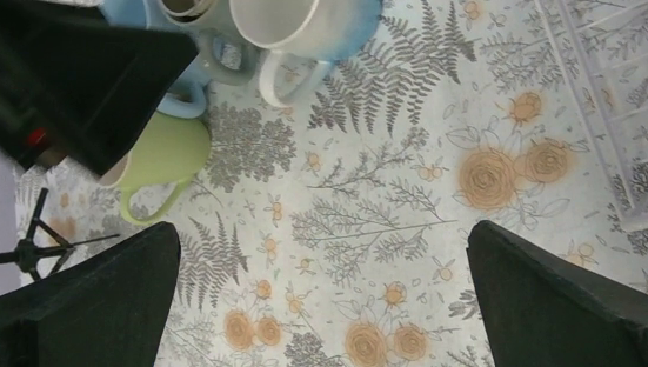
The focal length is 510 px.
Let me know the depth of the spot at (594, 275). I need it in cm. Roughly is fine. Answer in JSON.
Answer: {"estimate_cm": 10}
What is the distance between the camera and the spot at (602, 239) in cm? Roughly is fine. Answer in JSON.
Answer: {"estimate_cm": 32}
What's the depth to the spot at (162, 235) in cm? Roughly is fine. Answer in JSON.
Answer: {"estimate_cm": 14}
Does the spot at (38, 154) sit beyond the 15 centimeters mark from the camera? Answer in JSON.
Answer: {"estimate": true}
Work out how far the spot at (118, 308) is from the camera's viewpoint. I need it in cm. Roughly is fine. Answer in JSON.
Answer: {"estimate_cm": 11}
